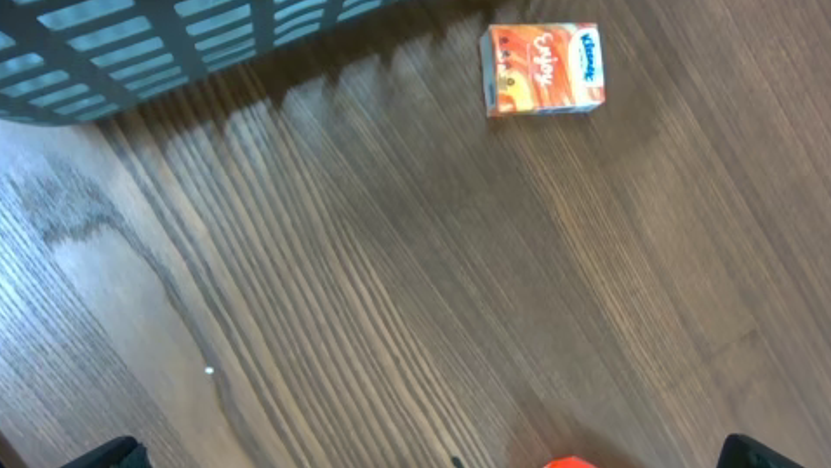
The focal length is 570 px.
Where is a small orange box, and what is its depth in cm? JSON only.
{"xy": [543, 58], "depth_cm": 34.6}
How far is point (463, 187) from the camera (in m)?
0.365
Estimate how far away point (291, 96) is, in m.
0.340
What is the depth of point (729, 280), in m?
0.411
